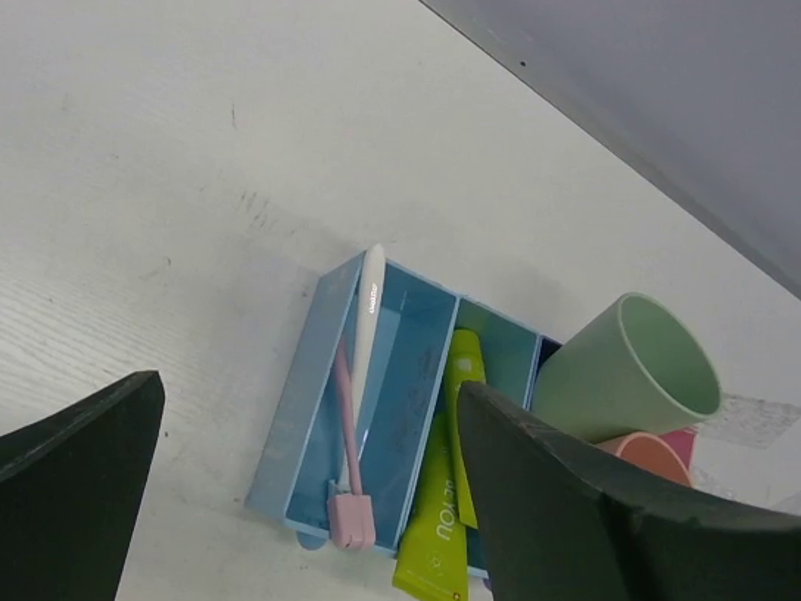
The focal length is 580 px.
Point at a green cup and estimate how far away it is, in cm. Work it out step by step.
Position in the image: (632, 371)
Endpoints: (578, 333), (663, 432)
Span in pixels = √((663 - 578)² + (432 - 333)²) = 130 px
Real span ≈ 7.7 cm
Depth = focal length · real span / span in pixels = 580 · 7.7 / 130 = 34.4 cm
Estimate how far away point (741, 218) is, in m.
0.658
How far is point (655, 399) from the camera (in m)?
0.329
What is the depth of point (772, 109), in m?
0.521
